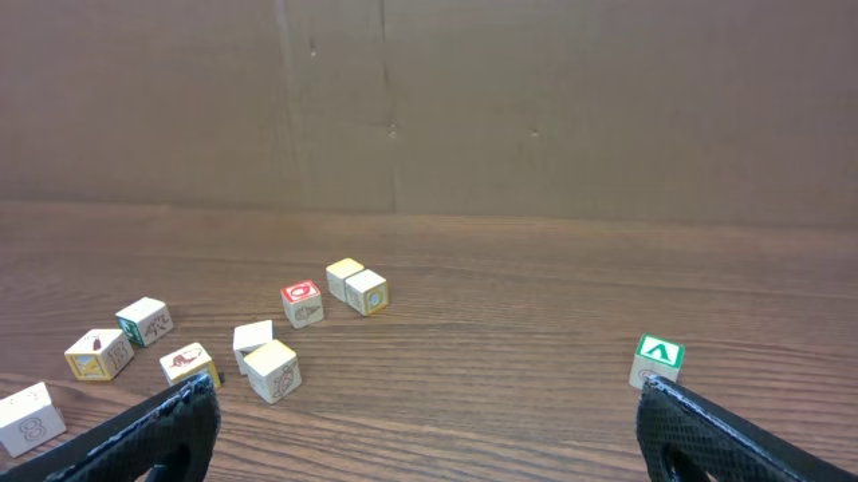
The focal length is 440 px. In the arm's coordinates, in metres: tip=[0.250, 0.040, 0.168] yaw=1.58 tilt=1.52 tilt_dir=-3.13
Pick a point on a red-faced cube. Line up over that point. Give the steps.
Red-faced cube: pixel (302, 295)
Where the gripper would land: below the picture
Gap right in the picture ≈ -0.124 m
Gap up in the picture ≈ 0.269 m
Picture right, in the arm's axes = (cos(yaw), sin(yaw)) = (cos(1.58), sin(1.58)) = (-0.009, 1.000)
Picture up, in the arm's axes = (-sin(yaw), cos(yaw)) = (-1.000, -0.009)
Move = gap right × picture right + gap up × picture up = -0.124 × (-0.009, 1.000) + 0.269 × (-1.000, -0.009) = (-0.268, -0.126) m
New position = tip + move = (0.250, 0.040) + (-0.268, -0.126) = (-0.018, -0.086) m
Distance to move = √((-0.268)² + (-0.126)²) = 0.296 m
Already lined up (within 0.02 m)? 0.296 ≥ 0.02, so no
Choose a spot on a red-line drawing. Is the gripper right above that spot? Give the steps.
Red-line drawing: pixel (189, 355)
Where the gripper would land: below the picture
Gap right in the picture ≈ -0.192 m
Gap up in the picture ≈ 0.190 m
Picture right, in the arm's axes = (cos(yaw), sin(yaw)) = (cos(1.58), sin(1.58)) = (-0.009, 1.000)
Picture up, in the arm's axes = (-sin(yaw), cos(yaw)) = (-1.000, -0.009)
Move = gap right × picture right + gap up × picture up = -0.192 × (-0.009, 1.000) + 0.190 × (-1.000, -0.009) = (-0.188, -0.194) m
New position = tip + move = (0.250, 0.040) + (-0.188, -0.194) = (0.062, -0.154) m
Distance to move = √((-0.188)² + (-0.194)²) = 0.270 m
Lined up (within 0.02 m)? 0.270 ≥ 0.02, so no
